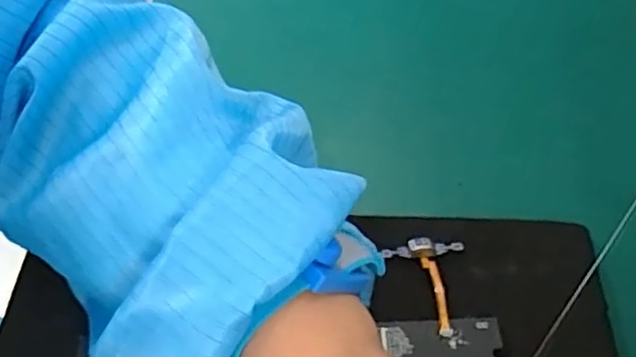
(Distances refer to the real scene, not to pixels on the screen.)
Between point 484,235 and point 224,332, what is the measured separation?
0.149 m

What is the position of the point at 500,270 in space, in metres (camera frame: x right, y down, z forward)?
(0.078, 0.040, 0.279)

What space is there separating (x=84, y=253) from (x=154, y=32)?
0.092 metres

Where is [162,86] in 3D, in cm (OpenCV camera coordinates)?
(-5.7, -3.4, 23.9)

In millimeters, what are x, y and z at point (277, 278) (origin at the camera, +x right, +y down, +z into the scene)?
(-12, 29, 188)

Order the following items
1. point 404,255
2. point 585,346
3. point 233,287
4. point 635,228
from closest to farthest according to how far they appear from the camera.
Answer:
1. point 233,287
2. point 585,346
3. point 404,255
4. point 635,228

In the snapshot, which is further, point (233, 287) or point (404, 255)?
point (404, 255)

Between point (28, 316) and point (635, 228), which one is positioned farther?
point (635, 228)

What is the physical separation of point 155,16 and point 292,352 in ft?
0.477

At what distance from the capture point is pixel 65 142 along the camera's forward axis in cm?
24.9

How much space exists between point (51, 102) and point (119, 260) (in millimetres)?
72

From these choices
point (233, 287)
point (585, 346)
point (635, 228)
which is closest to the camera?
point (233, 287)

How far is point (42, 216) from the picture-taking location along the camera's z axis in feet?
0.777

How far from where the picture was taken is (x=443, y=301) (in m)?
0.269

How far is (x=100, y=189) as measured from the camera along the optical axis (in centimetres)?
22.6

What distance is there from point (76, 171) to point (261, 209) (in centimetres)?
7.9

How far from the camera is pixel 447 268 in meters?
0.278

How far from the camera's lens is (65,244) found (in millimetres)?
235

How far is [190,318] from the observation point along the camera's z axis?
186 millimetres

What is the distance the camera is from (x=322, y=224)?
19.9 centimetres

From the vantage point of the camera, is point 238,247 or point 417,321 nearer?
point 238,247

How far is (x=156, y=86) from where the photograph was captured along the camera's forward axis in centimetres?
24.0
